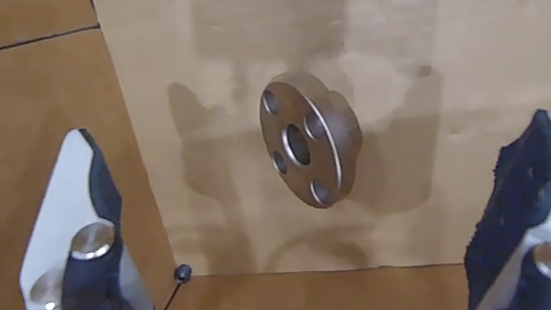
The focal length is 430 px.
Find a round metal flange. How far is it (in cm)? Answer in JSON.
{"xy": [312, 131], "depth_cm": 16.4}
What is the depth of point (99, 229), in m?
0.088
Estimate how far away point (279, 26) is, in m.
0.186
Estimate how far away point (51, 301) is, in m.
0.079
